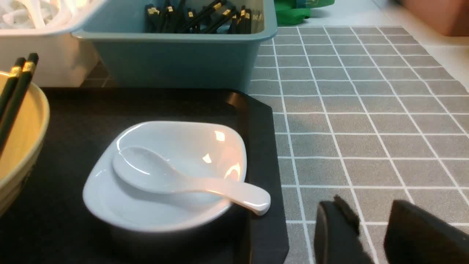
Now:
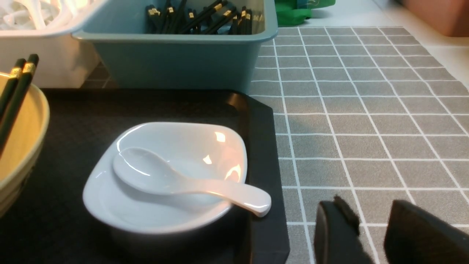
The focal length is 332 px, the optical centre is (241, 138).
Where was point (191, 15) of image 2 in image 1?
[190, 14]
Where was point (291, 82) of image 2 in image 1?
[290, 81]
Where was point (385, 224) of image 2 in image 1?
[384, 223]
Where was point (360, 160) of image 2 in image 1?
[359, 159]
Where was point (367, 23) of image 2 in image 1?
[366, 23]
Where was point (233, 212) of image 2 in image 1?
[232, 211]
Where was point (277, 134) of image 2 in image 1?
[277, 133]
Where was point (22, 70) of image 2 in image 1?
[21, 69]
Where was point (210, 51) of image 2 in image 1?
[209, 50]
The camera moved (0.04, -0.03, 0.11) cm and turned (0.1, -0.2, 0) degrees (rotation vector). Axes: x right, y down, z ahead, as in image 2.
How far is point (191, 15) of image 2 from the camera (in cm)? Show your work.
In image 1: (190, 14)
Lens distortion: small
With the camera's turn undone = (190, 14) rotated by (-0.1, 0.2, 0) degrees = (191, 15)
Shift in x = 191 - 191 = 0 px, too small to triangulate
Depth by eye ≈ 54.7 cm
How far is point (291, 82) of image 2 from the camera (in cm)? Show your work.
In image 1: (290, 81)
Lens distortion: small
With the camera's turn undone = (290, 81) rotated by (-0.1, 0.2, 0) degrees = (291, 82)
Shift in x = 291 - 291 = 0 px, too small to triangulate
Depth by eye ≈ 43.6 cm
